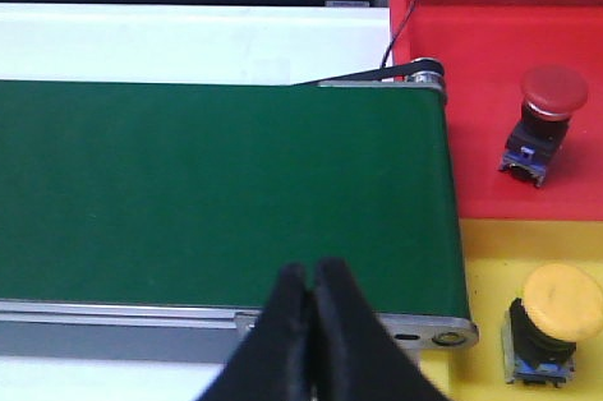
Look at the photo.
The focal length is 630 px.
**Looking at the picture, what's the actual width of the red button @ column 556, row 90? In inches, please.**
About 1.4 in.

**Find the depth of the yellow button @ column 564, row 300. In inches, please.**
About 11.4 in.

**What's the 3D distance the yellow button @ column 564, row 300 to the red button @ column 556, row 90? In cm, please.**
About 13.2 cm.

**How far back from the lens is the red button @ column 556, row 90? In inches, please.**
About 14.5 in.

